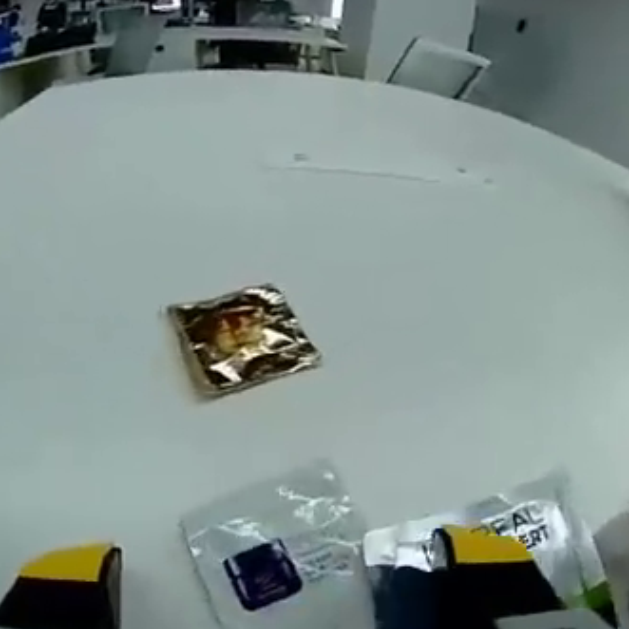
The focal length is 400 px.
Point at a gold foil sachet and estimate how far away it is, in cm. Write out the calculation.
Pixel: (244, 339)
Edge pixels: (184, 355), (297, 319)
Size in the image = √((297 − 184)² + (355 − 319)²) = 119 px
True size ≈ 6.2 cm
Depth = focal length × true size / size in the image = 400 × 6.2 / 119 = 20.8 cm
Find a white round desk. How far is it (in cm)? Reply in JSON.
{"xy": [25, 278], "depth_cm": 22.8}
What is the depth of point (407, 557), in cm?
13.1
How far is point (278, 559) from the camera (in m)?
0.132
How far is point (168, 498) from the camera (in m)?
0.146
